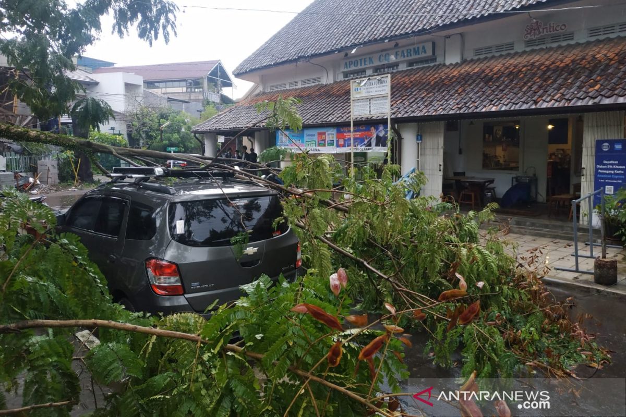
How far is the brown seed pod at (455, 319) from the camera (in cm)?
164.8
